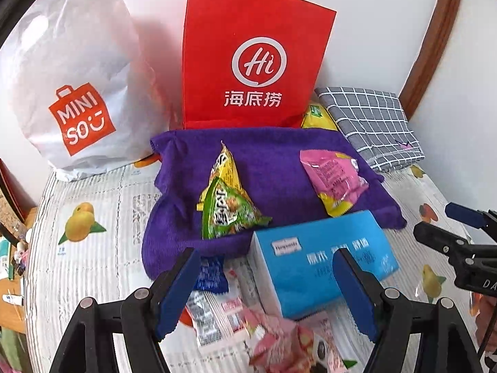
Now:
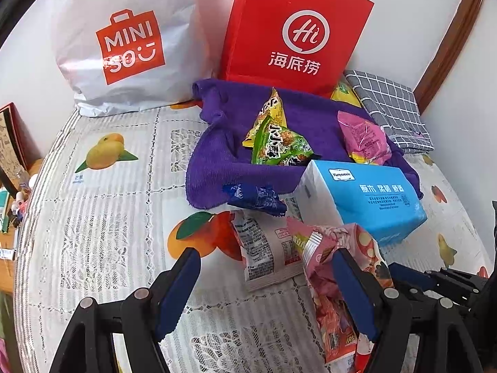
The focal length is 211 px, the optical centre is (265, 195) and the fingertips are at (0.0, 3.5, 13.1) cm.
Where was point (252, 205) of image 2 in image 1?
[196, 287]
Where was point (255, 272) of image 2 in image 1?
[205, 340]
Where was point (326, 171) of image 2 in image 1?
[267, 246]
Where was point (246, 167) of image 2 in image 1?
[192, 245]
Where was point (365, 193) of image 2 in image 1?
[312, 265]
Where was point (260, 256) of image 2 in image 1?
[209, 327]
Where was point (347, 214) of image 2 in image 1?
[286, 294]
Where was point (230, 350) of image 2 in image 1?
out of view
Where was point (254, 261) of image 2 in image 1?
[204, 331]
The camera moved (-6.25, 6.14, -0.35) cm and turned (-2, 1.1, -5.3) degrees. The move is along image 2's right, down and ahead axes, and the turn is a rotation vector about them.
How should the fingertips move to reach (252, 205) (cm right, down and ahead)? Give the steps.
In image 1: (196, 287)
Lens distortion: too large to triangulate
Estimated depth ≈ 17.3 cm
Right of the camera = (x − centre x) × depth ÷ focal length = (252 − 265) × 17.3 ÷ 211 = -1.1 cm
Down from the camera = (y − centre y) × depth ÷ focal length = (205 − 195) × 17.3 ÷ 211 = 0.8 cm
From the fingertips = (right, down, depth) − fingertips = (-1.1, 0.8, 17.3) − (0.0, 3.5, 13.1) = (-1.1, -2.7, 4.2) cm
Between the fingers? no
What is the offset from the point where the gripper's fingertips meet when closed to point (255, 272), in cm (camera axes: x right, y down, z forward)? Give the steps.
In image 1: (205, 340)
Lens distortion: too large to triangulate
Estimated depth ≈ 16.3 cm
Right of the camera ≈ -0.8 cm
Down from the camera ≈ 6.2 cm
From the fingertips = (right, down, depth) − fingertips = (-0.8, 6.2, 16.3) − (0.0, 3.5, 13.1) = (-0.8, 2.7, 3.2) cm
Between the fingers? no
